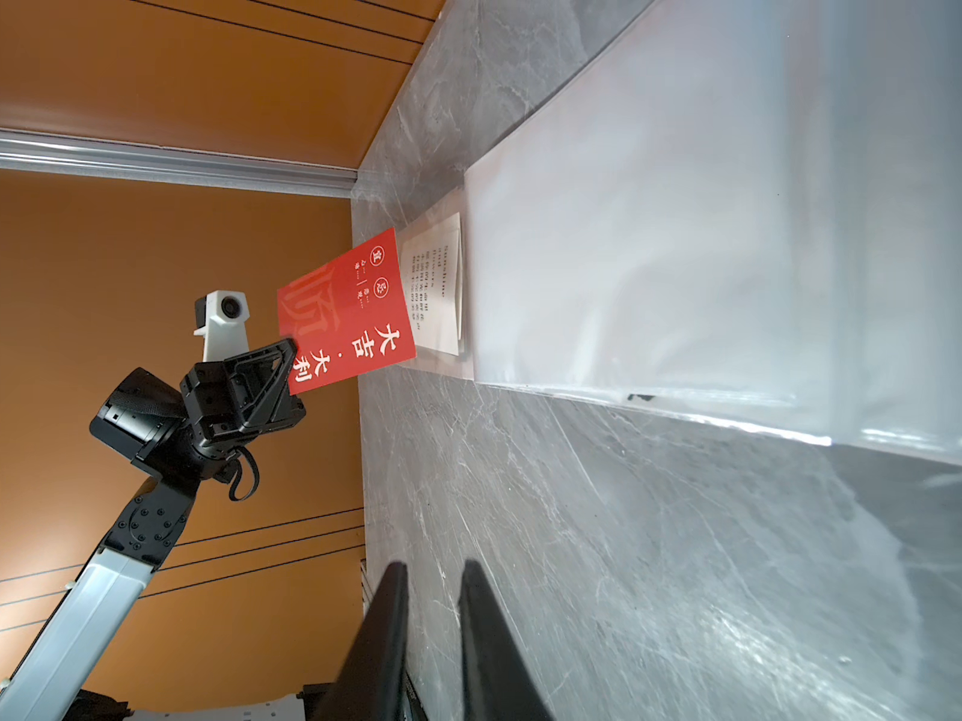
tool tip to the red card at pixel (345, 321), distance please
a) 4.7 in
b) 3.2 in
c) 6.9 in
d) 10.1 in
d) 10.1 in
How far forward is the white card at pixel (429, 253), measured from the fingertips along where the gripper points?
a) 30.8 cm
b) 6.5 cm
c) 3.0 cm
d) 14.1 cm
a) 30.8 cm
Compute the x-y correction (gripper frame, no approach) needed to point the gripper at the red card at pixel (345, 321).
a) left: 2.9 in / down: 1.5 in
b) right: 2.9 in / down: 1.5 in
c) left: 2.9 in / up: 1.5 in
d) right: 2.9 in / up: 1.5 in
a) left: 2.9 in / down: 1.5 in
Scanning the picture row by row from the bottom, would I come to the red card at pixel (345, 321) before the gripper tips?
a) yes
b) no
b) no
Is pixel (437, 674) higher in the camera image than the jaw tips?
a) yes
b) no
b) no
